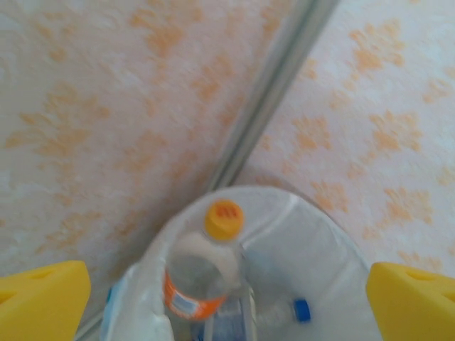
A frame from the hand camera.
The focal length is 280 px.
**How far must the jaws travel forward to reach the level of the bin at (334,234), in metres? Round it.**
0.23

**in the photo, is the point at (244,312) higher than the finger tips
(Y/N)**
N

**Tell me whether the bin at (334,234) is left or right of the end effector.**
right

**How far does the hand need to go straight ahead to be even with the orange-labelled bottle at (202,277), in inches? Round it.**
5

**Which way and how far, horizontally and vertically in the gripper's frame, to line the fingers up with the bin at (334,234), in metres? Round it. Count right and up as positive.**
(0.14, -0.16)

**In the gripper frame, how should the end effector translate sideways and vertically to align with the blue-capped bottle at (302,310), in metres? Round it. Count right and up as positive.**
(0.11, -0.29)

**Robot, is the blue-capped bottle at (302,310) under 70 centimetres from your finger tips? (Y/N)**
Y

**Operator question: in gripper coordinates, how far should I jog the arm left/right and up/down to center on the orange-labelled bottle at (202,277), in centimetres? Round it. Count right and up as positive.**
(-2, -13)

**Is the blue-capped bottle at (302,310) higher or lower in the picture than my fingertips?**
lower

